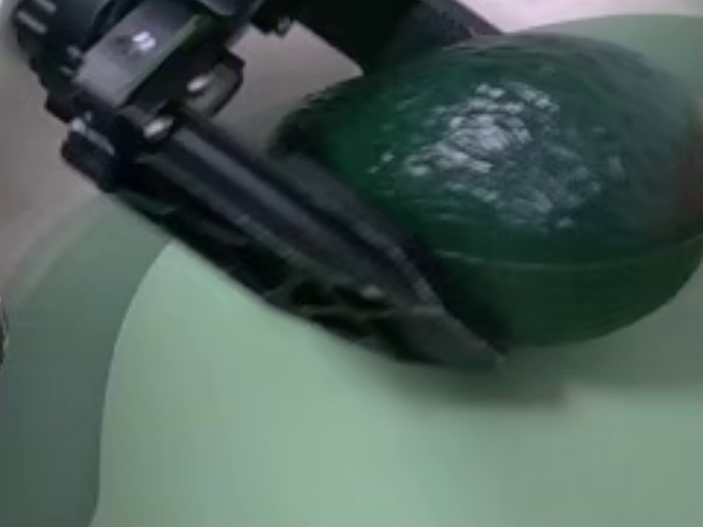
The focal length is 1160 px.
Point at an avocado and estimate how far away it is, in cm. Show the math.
Location: (546, 162)
Edge pixels: (411, 58), (676, 293)
Size in the image = √((676 - 411)² + (293 - 58)²) = 354 px
Actual size ≈ 6.2 cm
Depth = focal length · actual size / size in the image = 1160 · 6.2 / 354 = 20.3 cm
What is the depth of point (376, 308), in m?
0.200
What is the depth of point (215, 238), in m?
0.199
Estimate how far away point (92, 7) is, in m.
0.193
